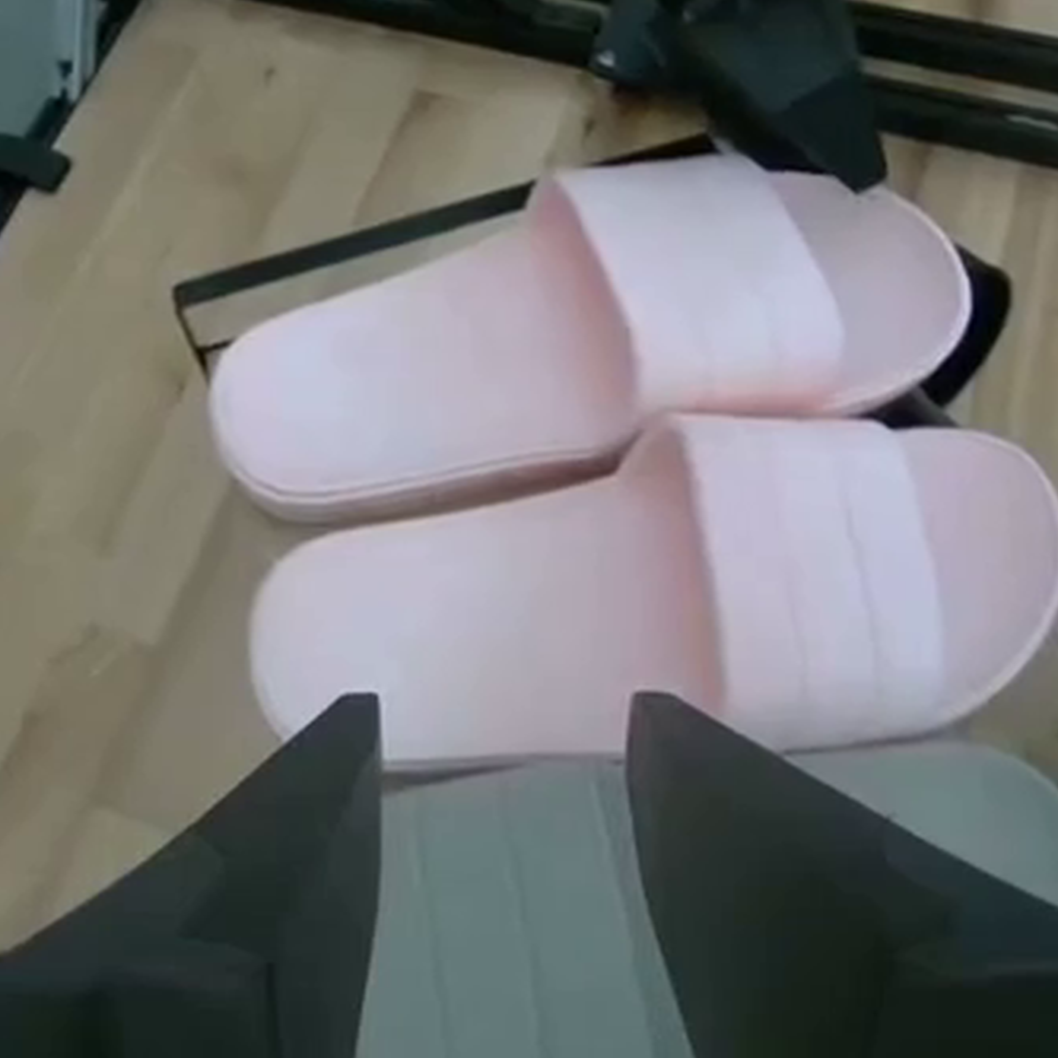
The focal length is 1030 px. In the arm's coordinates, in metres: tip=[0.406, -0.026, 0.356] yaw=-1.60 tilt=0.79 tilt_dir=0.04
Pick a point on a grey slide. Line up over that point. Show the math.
Grey slide: pixel (513, 910)
Where the gripper would land: (508, 895)
Error right in the picture ≈ 0.001 m
Error up in the picture ≈ -0.004 m
Picture right, in the arm's axes = (cos(yaw), sin(yaw)) = (cos(-1.60), sin(-1.60)) = (-0.029, -1.000)
Picture up, in the arm's axes = (-sin(yaw), cos(yaw)) = (1.000, -0.029)
Move = error right · picture right + error up · picture up = 0.001 · (-0.029, -1.000) + (-0.004) · (1.000, -0.029) = (-0.004, -0.001) m
New position = tip + move = (0.406, -0.026) + (-0.004, -0.001) = (0.402, -0.027) m
Length of the move = √((-0.004)² + (-0.001)²) = 0.004 m
Lined up to begin with (within 0.02 m)? 0.004 < 0.02, so yes
